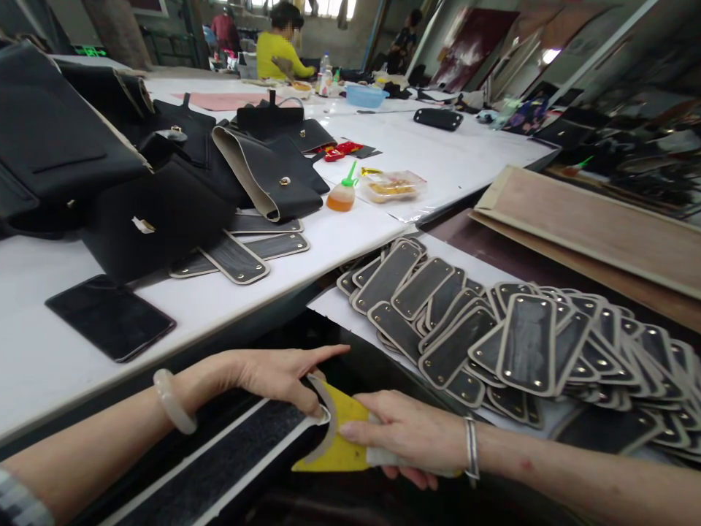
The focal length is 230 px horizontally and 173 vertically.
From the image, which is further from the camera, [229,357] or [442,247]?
[442,247]

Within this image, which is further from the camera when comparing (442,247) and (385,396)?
(442,247)

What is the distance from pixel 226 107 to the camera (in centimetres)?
81.8

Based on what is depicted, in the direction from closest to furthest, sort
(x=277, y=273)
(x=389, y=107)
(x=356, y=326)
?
(x=277, y=273)
(x=356, y=326)
(x=389, y=107)

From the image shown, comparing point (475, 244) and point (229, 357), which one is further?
point (475, 244)

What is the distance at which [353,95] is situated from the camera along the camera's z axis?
4.114 ft

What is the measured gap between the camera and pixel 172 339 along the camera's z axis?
0.861ft

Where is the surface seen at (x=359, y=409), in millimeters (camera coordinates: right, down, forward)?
(6, 205, 255)

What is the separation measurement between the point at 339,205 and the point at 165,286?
0.41 metres

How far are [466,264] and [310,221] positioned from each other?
1.407ft

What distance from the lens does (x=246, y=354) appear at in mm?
229

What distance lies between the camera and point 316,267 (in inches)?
16.15

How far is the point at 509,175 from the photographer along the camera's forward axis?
0.95 metres

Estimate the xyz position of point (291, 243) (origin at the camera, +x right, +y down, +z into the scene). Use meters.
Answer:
(-0.115, -0.049, 0.423)

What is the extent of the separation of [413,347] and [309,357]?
0.23 meters

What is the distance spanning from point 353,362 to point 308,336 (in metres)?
0.27

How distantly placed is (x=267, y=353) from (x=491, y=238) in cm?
76.7

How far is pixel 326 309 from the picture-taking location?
44.9 cm

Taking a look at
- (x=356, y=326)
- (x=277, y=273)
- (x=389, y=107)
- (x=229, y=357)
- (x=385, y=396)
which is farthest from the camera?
(x=389, y=107)

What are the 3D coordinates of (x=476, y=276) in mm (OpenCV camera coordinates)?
(301, 41, 630)

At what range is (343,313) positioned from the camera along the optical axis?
450 millimetres

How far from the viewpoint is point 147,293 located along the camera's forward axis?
28.2cm

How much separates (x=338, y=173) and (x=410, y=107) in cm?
133.7
